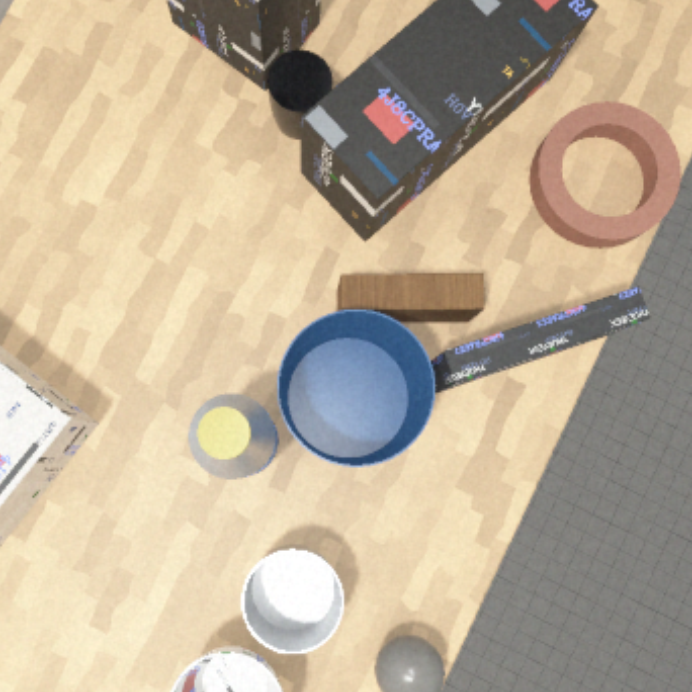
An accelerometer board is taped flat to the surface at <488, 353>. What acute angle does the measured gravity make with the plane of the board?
90°

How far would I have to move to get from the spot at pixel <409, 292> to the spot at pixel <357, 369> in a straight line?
0.078 m

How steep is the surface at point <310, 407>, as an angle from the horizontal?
0°

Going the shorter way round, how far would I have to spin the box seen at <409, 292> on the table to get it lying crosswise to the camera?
1°

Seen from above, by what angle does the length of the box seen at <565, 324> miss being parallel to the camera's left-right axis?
19°

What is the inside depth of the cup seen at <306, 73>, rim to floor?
0.051 m

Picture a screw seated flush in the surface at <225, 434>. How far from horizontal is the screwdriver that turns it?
90°

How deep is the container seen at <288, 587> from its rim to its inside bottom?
0.055 m

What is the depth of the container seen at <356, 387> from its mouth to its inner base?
0.078 m

